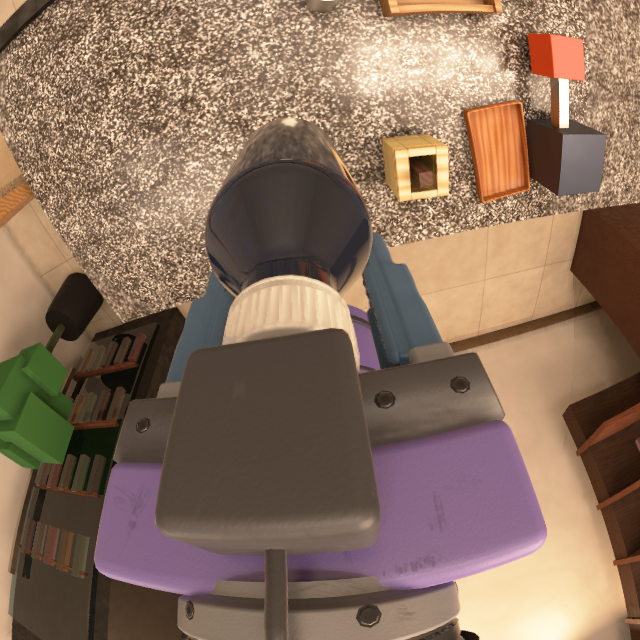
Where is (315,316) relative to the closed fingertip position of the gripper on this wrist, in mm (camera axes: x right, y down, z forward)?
(9, 24, -88)

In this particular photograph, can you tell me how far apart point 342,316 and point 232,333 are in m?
0.03

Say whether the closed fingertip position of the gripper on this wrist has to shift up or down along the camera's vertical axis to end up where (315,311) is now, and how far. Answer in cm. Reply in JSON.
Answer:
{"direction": "down", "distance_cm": 2.3}

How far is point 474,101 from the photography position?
50.3cm

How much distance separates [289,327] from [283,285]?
0.044ft

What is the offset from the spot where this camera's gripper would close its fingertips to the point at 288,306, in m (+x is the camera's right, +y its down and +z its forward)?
(0.003, 0.022, -0.087)

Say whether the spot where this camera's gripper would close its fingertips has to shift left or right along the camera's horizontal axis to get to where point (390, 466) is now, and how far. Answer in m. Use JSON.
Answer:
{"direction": "right", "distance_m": 0.023}

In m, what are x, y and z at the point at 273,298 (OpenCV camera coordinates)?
(-0.010, -0.005, 0.072)

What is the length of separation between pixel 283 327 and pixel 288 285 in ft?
0.04

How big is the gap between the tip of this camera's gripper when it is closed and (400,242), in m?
0.64

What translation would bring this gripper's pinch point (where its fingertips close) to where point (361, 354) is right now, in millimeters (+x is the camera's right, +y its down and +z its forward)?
(102, 102, 556)

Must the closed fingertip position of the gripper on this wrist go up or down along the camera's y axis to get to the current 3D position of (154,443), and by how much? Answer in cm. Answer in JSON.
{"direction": "down", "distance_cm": 5.5}

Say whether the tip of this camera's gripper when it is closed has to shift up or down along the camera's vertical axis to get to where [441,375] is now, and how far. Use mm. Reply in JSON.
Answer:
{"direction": "down", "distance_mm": 38}

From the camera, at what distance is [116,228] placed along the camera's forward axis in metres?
0.65

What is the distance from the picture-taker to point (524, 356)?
2.07m

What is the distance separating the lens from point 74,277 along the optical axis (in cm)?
161.3

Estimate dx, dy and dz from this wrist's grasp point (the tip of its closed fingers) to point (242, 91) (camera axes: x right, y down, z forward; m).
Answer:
(-0.134, -0.398, 0.328)

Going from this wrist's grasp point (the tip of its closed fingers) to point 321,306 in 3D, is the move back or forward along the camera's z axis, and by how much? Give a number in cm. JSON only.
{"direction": "back", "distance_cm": 8.3}

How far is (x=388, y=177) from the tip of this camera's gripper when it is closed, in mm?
532

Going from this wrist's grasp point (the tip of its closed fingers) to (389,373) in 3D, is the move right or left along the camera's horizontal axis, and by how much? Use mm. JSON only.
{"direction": "right", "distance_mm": 26}
